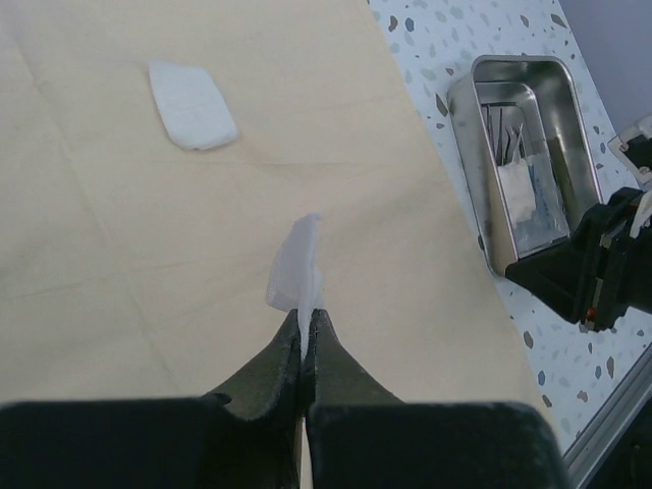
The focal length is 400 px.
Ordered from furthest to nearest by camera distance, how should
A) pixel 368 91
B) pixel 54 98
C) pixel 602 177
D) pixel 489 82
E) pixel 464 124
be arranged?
pixel 602 177 → pixel 489 82 → pixel 464 124 → pixel 368 91 → pixel 54 98

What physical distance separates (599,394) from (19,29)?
2.147 ft

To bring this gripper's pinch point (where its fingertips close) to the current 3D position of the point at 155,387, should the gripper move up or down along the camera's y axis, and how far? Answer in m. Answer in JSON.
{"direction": "down", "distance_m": 0.072}

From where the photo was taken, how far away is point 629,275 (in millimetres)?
279

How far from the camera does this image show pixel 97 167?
27.1 cm

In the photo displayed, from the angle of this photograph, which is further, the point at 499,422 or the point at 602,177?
the point at 602,177

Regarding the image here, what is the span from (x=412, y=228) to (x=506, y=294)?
0.460 feet

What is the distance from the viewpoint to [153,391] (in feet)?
0.89

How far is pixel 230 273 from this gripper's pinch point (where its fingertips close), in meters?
0.17

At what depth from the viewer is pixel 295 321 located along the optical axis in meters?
0.12

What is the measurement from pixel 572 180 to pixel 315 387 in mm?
497

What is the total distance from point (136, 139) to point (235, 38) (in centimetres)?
12.1

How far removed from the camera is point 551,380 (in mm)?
442

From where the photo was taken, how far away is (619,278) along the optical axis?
279 millimetres

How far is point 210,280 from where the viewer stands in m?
0.29

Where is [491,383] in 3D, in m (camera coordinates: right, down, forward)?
(0.161, 0.138, 0.400)

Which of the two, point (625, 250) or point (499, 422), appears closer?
point (499, 422)

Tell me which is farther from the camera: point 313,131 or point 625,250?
point 313,131

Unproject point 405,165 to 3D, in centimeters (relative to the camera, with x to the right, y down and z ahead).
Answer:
(7.1, -8.0, 38.4)

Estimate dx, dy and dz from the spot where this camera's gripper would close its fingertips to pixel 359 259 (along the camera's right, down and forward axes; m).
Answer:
(0.031, -0.014, 0.202)

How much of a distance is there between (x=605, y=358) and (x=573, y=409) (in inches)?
3.42

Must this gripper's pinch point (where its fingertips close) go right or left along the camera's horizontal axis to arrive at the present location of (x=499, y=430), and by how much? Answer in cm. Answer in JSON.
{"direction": "right", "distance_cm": 2.2}

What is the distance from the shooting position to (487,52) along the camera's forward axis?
1.514 feet

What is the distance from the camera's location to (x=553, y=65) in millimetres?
443

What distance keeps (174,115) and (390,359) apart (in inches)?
10.43

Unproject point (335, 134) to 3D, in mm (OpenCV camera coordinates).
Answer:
(3, -101, 354)

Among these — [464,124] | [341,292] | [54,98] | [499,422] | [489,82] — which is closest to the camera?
[499,422]
